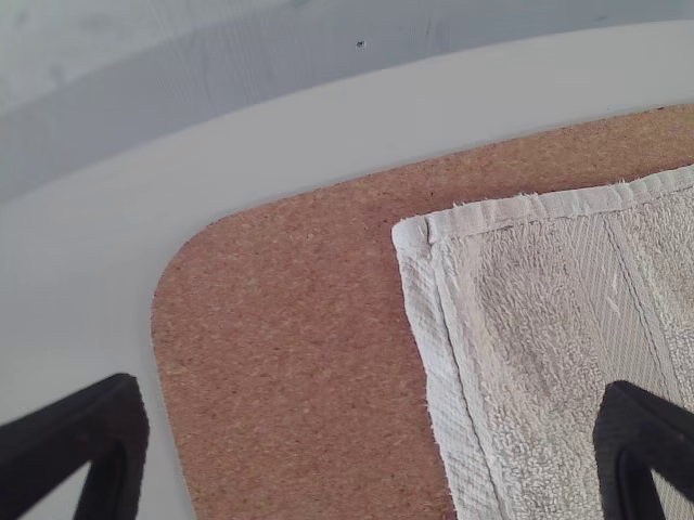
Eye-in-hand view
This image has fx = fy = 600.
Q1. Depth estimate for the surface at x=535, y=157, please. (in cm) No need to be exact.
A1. About 21 centimetres.

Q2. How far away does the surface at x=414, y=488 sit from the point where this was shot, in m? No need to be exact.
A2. It's roughly 0.18 metres from the lens.

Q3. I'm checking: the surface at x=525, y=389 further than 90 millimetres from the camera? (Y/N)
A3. Y.

